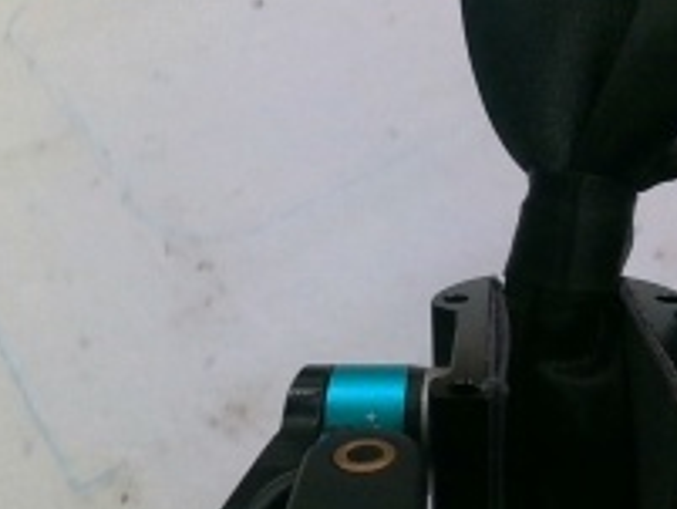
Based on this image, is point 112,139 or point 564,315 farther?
point 112,139

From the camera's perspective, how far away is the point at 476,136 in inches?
10.72

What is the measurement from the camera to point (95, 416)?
216mm

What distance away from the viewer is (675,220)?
0.237 m

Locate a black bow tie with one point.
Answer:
(614, 52)

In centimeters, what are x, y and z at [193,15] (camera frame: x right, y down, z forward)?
(-5.8, -10.0, 33.4)

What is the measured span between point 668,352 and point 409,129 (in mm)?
206

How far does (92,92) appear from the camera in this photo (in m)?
0.306

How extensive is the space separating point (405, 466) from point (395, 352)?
148mm

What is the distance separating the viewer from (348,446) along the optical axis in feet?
0.243

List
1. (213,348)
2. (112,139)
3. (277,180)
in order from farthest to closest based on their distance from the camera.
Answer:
(112,139)
(277,180)
(213,348)

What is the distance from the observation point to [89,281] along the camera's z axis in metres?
0.247

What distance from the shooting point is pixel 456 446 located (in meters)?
0.079

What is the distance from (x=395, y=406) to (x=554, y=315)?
24mm

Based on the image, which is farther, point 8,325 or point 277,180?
point 277,180

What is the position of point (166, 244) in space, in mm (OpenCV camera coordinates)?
(-54, -3, 253)

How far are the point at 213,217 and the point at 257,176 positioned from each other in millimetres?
22

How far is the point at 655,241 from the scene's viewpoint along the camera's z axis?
0.761 ft
